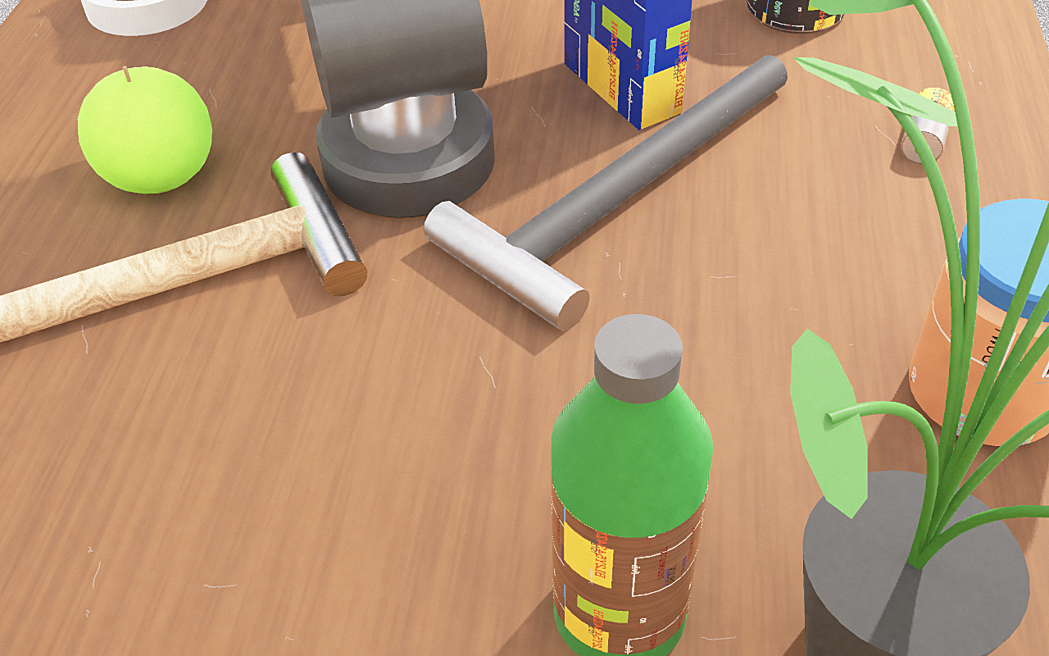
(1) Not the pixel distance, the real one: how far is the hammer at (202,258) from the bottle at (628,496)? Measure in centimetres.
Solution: 35.2 cm.
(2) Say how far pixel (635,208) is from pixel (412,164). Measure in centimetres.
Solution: 14.1 cm.
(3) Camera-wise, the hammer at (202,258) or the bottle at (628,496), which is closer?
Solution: The bottle.
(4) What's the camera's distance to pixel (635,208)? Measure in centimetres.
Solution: 70.4 cm.
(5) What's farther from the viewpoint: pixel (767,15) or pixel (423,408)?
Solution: Pixel (767,15).
